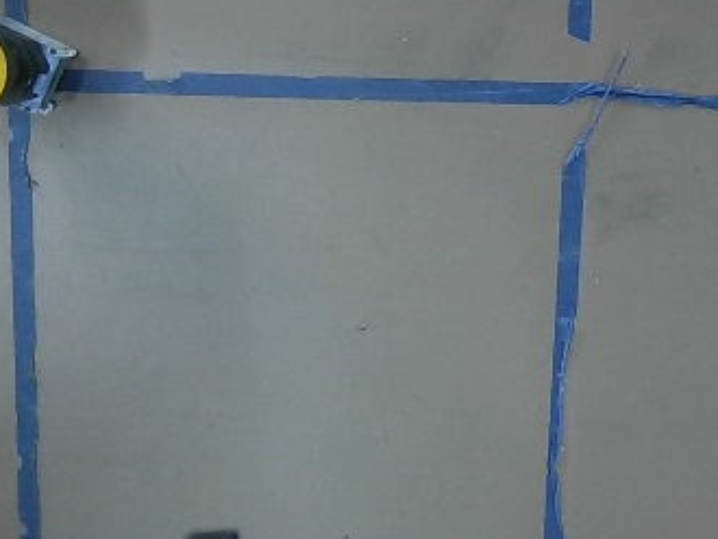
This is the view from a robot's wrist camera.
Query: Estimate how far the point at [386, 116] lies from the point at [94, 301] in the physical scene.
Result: 6.1 in.
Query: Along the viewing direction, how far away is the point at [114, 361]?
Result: 18.7 in.
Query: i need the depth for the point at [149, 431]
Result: 18.9 in.
